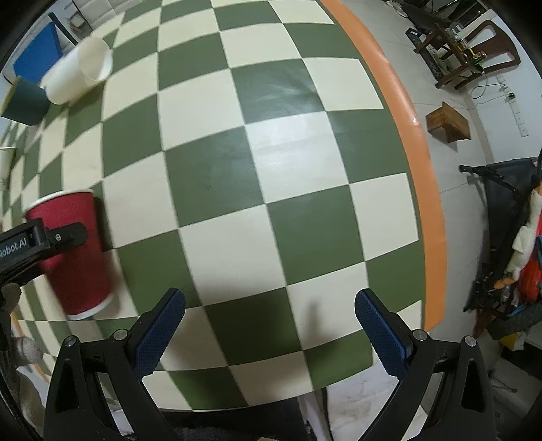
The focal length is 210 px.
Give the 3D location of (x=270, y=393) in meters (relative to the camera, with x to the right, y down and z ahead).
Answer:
(0.001, 0.196, 0.195)

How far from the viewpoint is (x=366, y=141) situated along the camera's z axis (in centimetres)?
18.0

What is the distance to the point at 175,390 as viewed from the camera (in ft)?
0.62

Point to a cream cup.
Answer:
[79,76]

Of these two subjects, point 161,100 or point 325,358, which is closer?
point 161,100

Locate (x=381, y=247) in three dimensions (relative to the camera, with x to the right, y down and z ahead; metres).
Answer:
(0.113, 0.017, 0.188)

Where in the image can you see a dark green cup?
(25, 101)

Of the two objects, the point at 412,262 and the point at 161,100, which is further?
the point at 412,262

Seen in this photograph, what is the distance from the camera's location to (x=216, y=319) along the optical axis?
0.19 metres

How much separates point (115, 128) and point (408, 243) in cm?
35.2

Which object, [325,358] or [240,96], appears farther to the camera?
[325,358]

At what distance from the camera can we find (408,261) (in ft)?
0.63

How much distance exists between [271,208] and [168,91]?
17.2cm

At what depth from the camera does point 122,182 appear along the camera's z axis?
0.563 feet

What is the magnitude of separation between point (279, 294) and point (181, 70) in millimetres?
263

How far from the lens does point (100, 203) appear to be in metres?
0.17

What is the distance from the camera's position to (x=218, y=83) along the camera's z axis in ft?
0.56

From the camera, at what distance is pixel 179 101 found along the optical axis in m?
0.17

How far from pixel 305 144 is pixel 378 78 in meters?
0.14
